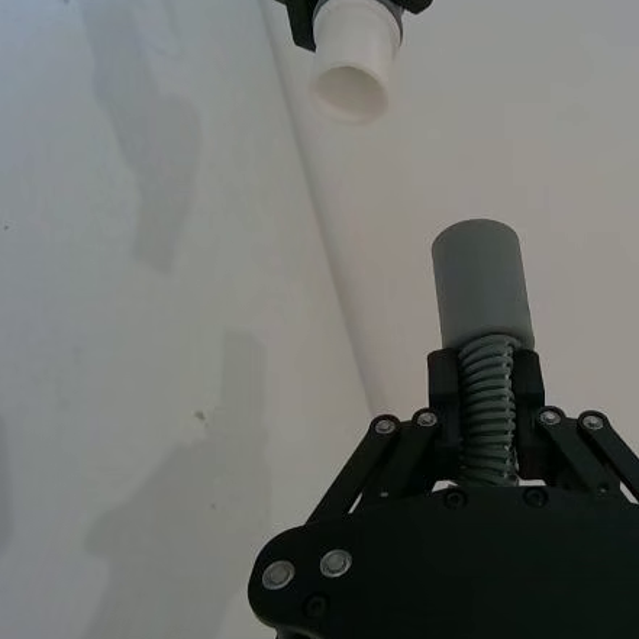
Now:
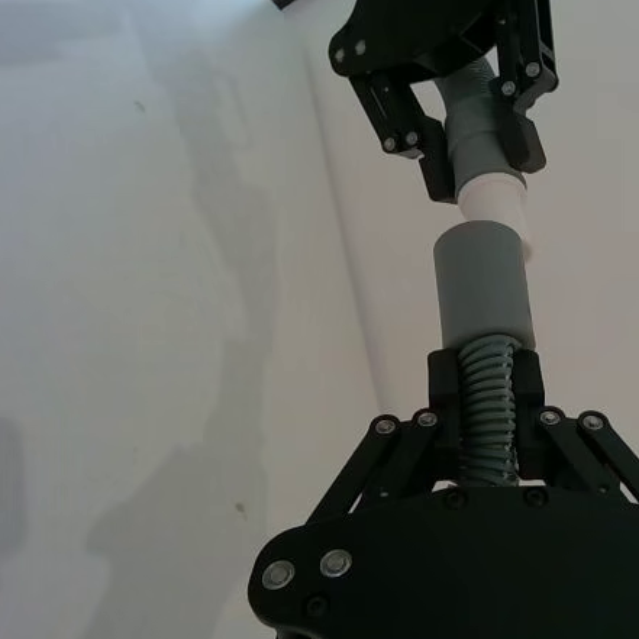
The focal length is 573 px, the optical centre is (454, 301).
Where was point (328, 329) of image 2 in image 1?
[286, 249]
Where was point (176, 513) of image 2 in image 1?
[125, 413]
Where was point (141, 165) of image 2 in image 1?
[69, 58]
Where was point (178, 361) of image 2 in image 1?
[122, 262]
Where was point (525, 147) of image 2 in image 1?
moved
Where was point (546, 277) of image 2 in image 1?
[512, 197]
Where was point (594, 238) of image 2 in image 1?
[560, 155]
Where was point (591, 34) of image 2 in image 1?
out of view
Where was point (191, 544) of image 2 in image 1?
[144, 444]
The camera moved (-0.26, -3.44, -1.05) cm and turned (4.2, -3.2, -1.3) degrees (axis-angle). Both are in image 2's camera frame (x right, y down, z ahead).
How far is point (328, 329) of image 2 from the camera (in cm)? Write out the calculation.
Same point in image 1: (286, 249)
Lens distortion: small
Without the rotation = (286, 249) rotated by (-4.2, 3.2, 1.3) degrees = (322, 288)
Parallax in y = 288 - 329 = -41 px
Pixels from centre = 288 - 301 = -13 px
Depth = (focal length * move down - pixels from centre * move ahead) / parallax = (573 * (-3.44) - (-13) * (-1.05)) / (-41) = (-1971.12 - 13.65) / (-41) = -1984.77 / (-41) = 48.4 cm
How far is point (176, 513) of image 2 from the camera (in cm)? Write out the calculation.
Same point in image 1: (125, 413)
Lens distortion: small
Without the rotation = (125, 413) rotated by (-4.2, 3.2, 1.3) degrees = (158, 446)
Parallax in y = 446 - 513 = -67 px
Pixels from centre = 446 - 301 = 145 px
Depth = (focal length * move down - pixels from centre * move ahead) / parallax = (573 * (-3.44) - 145 * (-1.05)) / (-67) = (-1971.12 - (-152.25)) / (-67) = -1818.87 / (-67) = 27.1 cm
